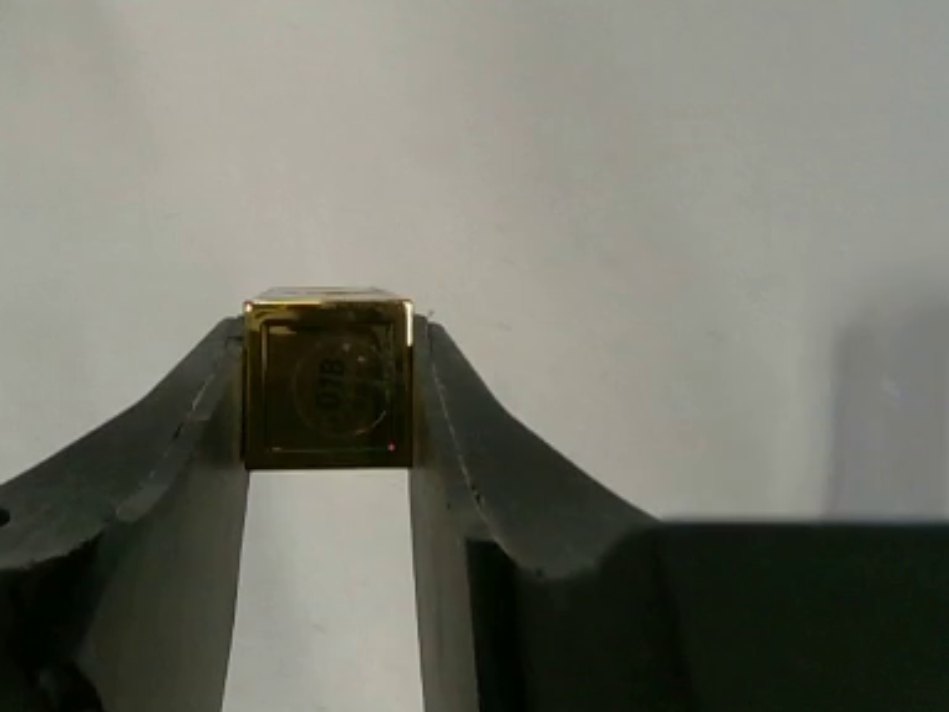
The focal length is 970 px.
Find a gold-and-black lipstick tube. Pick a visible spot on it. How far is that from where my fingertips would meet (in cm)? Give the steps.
Where the fingertips would meet: at (335, 344), depth ≈ 14.9 cm
Gold-and-black lipstick tube: at (327, 384), depth ≈ 13.0 cm
Forward = object depth - fingertip depth = 13.0 - 14.9 = -1.9 cm
Right of the fingertips ≈ 0.0 cm
Down from the fingertips ≈ 0.3 cm
Distance = √(forward² + right² + down²) = √((-1.9)² + 0.0² + 0.3²) = 1.9 cm
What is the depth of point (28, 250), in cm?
34.9
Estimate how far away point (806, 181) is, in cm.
37.9
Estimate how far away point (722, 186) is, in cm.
37.6
